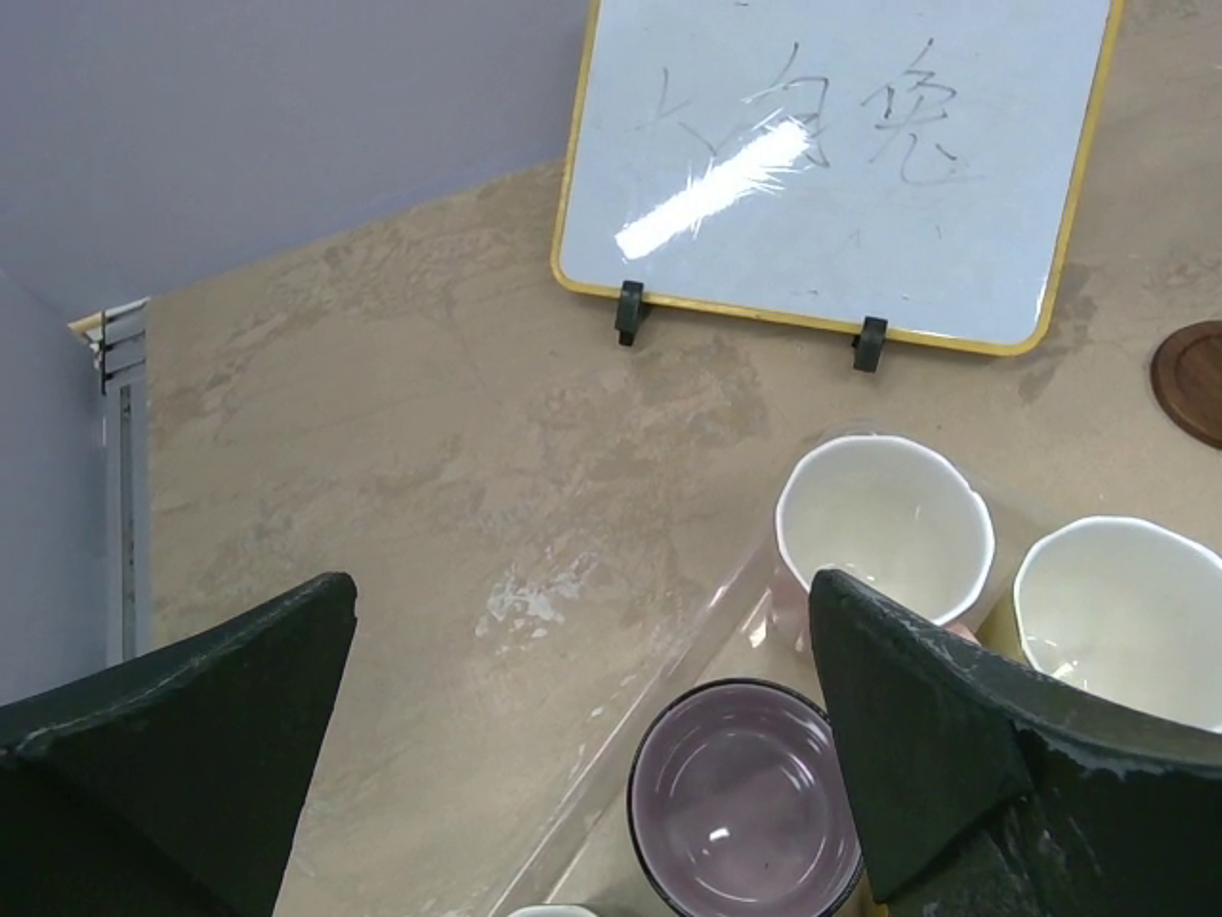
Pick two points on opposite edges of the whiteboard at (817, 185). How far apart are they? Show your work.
Actual span ~ 30.0 cm
Opposite edges: (564, 185), (1079, 185)
Apparent span = 1079 - 564 = 515 px
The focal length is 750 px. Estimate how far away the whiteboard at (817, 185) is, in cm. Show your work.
Depth = focal length * actual span / apparent span = 750 * 30.0 / 515 = 43.7 cm
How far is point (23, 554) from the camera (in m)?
0.43
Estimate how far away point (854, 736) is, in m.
0.12
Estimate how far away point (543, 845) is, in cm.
35.0
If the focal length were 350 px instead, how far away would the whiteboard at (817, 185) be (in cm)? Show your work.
Depth = focal length * actual span / apparent span = 350 * 30.0 / 515 = 20.4 cm
